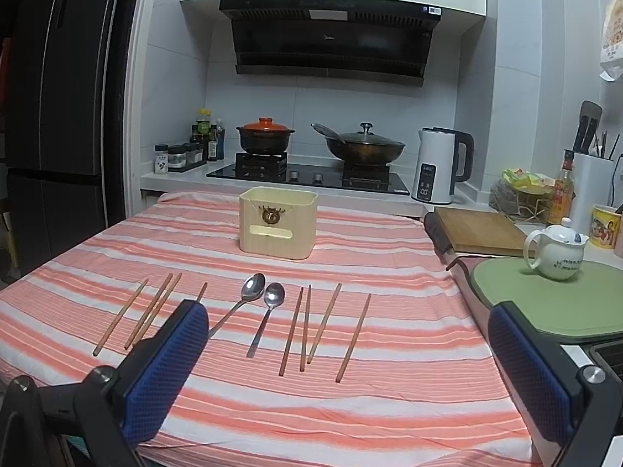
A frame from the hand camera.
(1) the cream utensil holder at (277,219), width
Reply in plain English.
Solution: Roughly 6.5 inches.
(2) Next, the distance between the white teapot at (560,246) and the cream utensil holder at (277,219). Reply in plain English.
Solution: Estimated: 22.0 inches.
(3) Can you tell me whether the wooden cutting board at (474,231) or the kettle at (436,174) is closer to the camera? Reply in plain English.
Solution: The wooden cutting board is the nearer one.
(4) Say how far the kettle at (436,174) is from the wooden cutting board at (474,231). Reply in plain English.
Solution: They're about 13.2 inches apart.
(5) Which is the more distant of the cream utensil holder at (277,219) and the white teapot? Reply in plain English.
Solution: The farther one is the cream utensil holder.
